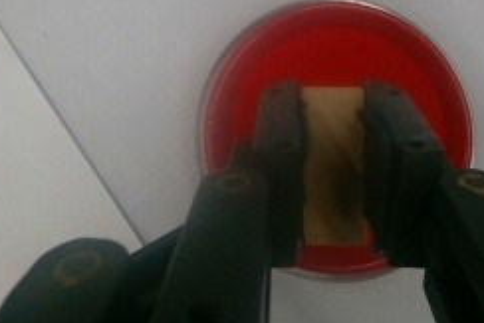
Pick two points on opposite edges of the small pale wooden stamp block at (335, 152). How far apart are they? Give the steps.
True size ~ 3.4 cm
Opposite edges: (335, 87), (337, 246)
Size in the image = sqrt((337 - 335)**2 + (246 - 87)**2) = 159 px
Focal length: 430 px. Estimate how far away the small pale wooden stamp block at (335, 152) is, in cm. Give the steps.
Depth = focal length * true size / size in the image = 430 * 3.4 / 159 = 9.2 cm
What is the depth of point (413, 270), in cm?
13.1
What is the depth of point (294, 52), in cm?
12.3
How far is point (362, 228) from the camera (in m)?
0.092
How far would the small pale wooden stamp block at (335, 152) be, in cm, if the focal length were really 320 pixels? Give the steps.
Depth = focal length * true size / size in the image = 320 * 3.4 / 159 = 6.8 cm
